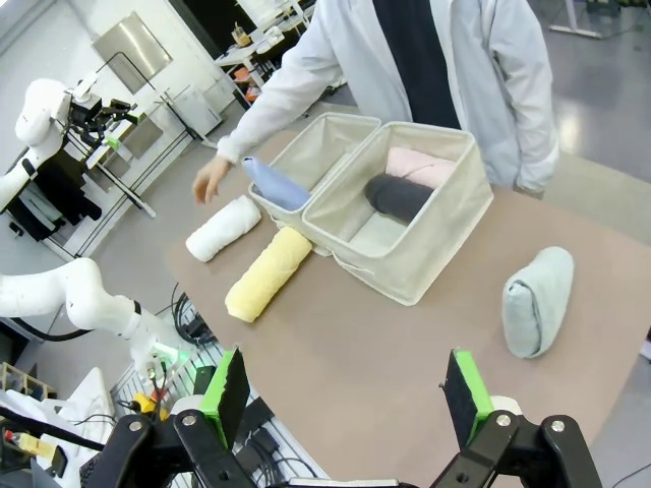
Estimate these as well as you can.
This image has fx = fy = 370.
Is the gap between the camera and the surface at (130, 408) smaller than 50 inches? yep
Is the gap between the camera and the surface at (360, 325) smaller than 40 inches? yep
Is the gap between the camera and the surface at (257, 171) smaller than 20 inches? nope
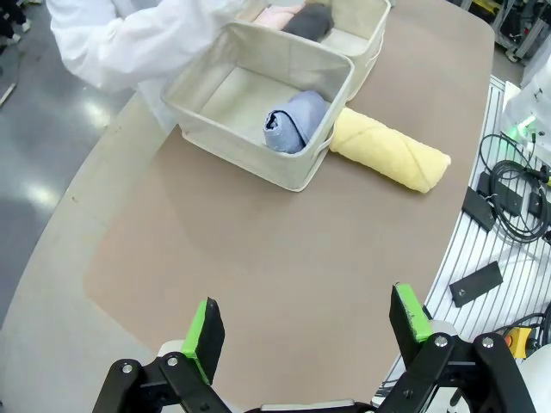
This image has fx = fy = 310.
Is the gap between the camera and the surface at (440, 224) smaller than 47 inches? yep
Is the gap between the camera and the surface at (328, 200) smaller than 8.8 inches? nope
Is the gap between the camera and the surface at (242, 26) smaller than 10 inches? nope
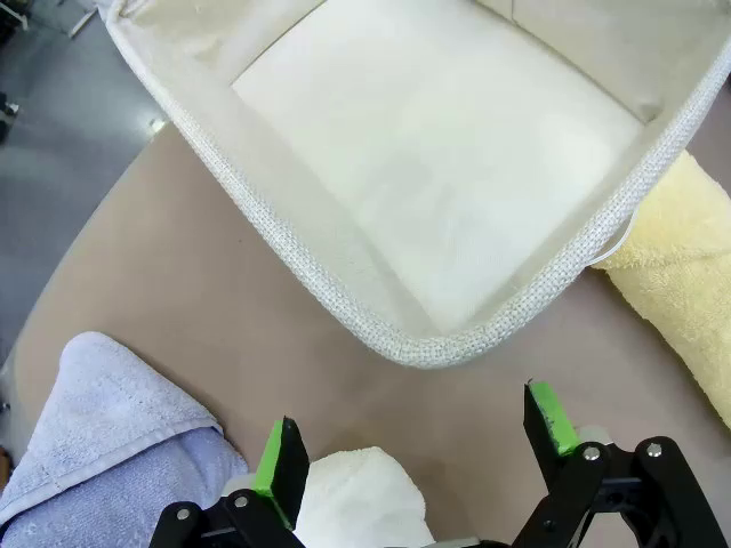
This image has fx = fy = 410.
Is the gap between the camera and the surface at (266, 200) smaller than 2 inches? nope
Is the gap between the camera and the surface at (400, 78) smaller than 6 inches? nope
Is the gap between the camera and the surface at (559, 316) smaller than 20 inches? yep
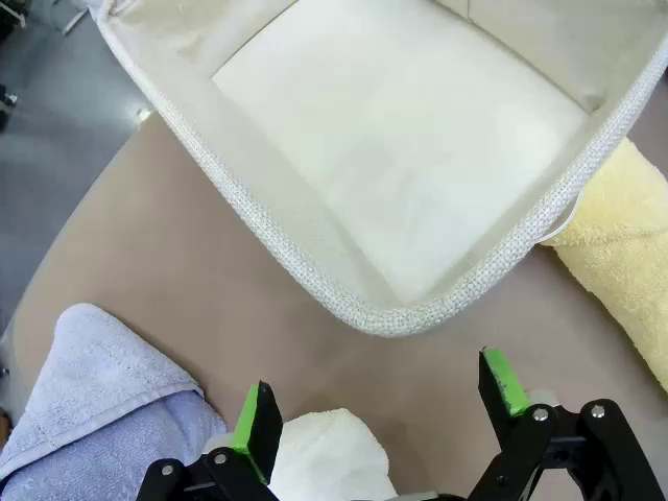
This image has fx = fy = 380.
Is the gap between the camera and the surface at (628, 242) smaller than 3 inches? nope
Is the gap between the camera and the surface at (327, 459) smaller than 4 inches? nope
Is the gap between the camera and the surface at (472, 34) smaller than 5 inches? nope
